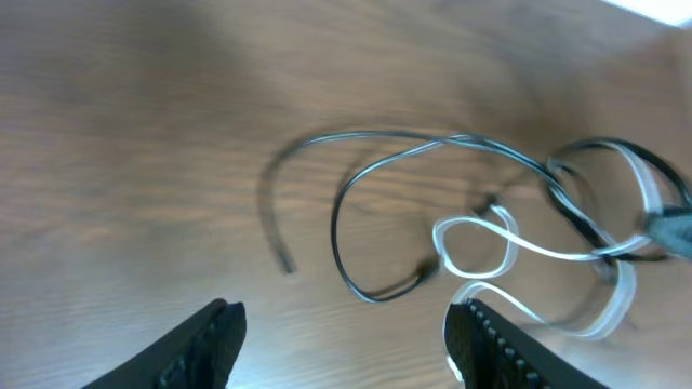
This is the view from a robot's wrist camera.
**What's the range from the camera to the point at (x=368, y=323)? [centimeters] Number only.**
32.8

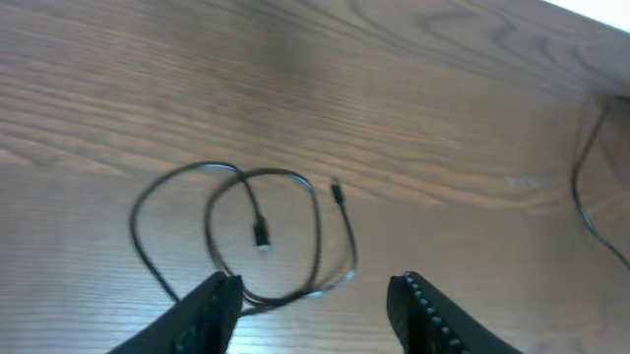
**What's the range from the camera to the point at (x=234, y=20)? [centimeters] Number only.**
35.1

